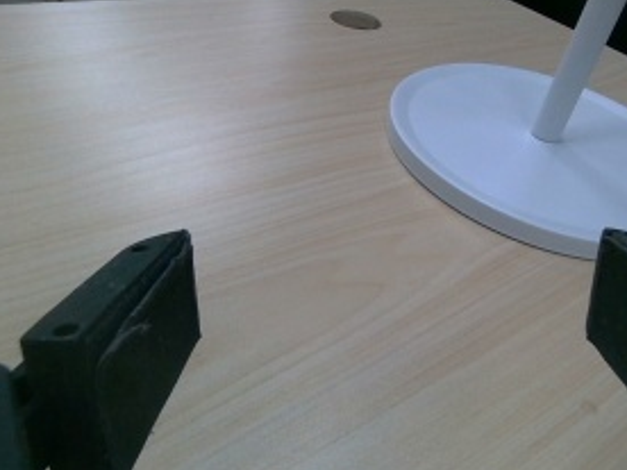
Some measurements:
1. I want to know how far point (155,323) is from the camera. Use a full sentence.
The distance between the lens and point (155,323) is 8.1 centimetres.
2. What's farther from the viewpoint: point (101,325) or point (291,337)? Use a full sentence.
Of point (101,325) and point (291,337), the camera is farther from point (291,337).
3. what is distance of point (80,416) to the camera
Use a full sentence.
Relative to the camera, point (80,416) sits at a depth of 6.6 centimetres.
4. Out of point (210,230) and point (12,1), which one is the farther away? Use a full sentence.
As for point (210,230) and point (12,1), the farther away is point (12,1).
